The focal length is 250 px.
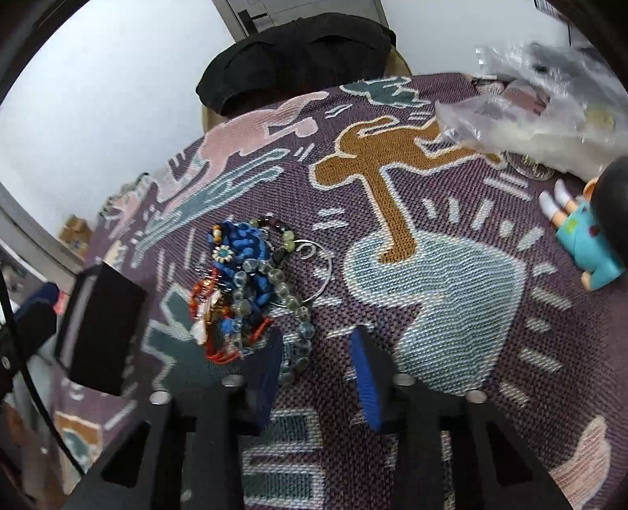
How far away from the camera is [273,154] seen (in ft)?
0.89

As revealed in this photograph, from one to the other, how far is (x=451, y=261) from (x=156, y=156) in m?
1.96

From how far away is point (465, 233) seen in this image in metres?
0.14

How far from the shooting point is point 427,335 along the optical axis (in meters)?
0.11

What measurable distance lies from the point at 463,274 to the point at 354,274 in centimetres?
6.6

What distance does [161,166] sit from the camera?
1.218 ft

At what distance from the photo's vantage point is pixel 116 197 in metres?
1.43

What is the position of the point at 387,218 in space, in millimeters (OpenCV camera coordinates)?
(50, -25, 164)

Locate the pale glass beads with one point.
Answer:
[303,347]

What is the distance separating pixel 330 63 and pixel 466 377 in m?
0.58

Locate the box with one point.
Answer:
(99,328)

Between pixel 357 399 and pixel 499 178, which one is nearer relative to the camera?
pixel 357 399

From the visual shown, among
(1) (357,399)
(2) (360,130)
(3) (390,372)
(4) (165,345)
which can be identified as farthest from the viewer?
(2) (360,130)

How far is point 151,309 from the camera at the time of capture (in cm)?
19.7

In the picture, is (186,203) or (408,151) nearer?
(408,151)

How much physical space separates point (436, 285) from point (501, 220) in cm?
7.2

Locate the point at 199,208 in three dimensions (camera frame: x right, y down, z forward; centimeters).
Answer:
(-13.2, -5.6, 26.1)

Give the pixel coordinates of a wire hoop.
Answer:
(316,272)

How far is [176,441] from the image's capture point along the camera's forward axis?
5.2 centimetres

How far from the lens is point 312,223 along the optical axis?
0.602 feet
